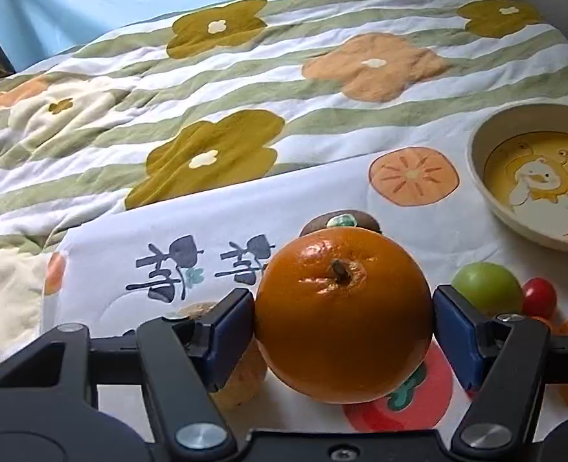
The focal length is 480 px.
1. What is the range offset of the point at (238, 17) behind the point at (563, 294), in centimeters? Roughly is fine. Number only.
86
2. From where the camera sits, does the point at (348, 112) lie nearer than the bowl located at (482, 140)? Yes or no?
No.
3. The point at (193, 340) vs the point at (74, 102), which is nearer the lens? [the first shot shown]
point at (193, 340)
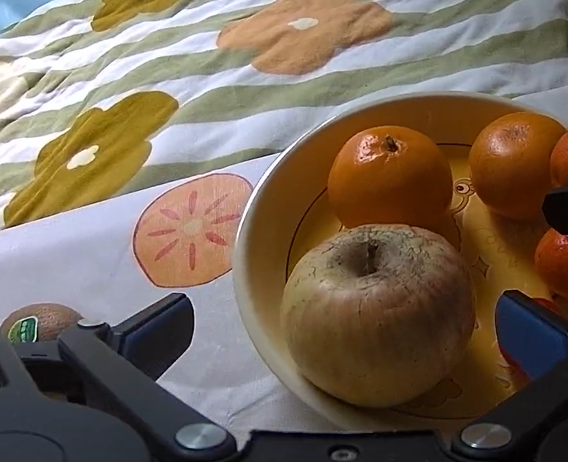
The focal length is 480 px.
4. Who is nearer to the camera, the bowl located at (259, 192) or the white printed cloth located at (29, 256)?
bowl
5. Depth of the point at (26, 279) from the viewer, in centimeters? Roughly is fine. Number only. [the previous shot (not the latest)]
68
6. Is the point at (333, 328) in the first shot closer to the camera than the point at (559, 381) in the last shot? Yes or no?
No.
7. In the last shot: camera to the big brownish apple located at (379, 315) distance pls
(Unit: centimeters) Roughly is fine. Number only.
15
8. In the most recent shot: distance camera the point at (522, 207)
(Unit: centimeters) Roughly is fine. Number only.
21
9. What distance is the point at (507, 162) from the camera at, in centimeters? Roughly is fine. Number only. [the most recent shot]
21
